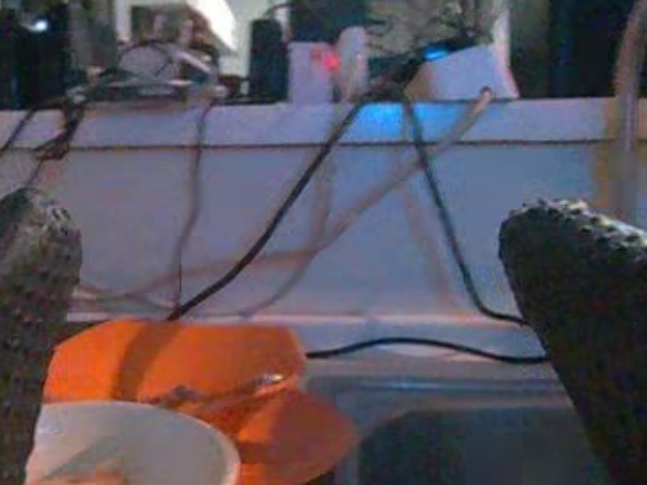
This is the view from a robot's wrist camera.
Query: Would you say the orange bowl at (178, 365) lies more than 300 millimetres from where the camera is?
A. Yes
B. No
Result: A.
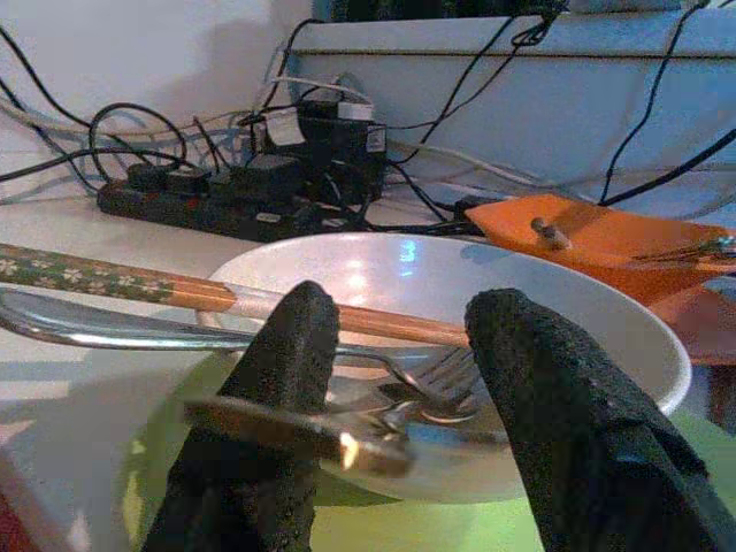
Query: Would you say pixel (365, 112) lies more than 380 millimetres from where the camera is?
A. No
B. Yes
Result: B.
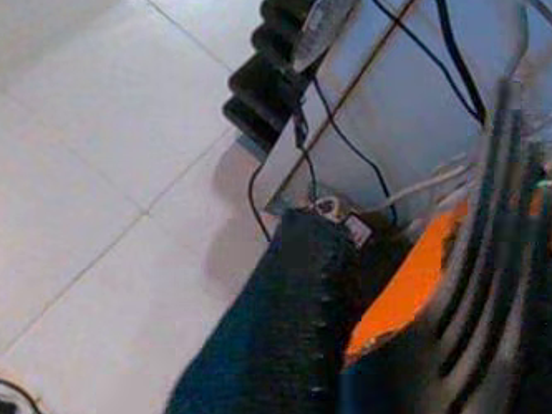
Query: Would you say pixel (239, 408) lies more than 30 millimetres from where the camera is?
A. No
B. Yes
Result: B.
